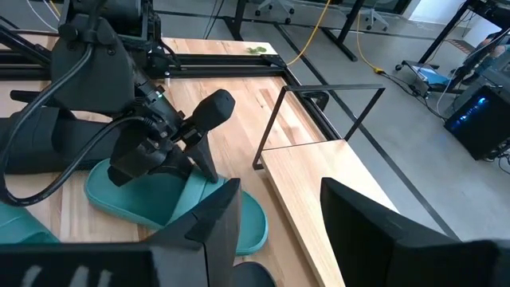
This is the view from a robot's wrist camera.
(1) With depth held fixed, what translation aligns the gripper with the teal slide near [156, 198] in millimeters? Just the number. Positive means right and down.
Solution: (-155, 141)
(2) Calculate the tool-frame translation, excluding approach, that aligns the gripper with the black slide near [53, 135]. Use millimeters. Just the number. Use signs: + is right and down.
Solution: (-308, 63)
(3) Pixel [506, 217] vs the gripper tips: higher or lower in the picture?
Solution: lower
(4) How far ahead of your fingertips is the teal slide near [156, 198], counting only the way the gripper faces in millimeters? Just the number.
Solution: 214
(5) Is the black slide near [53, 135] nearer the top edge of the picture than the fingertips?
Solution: yes
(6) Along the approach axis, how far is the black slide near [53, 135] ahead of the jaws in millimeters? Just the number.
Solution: 253
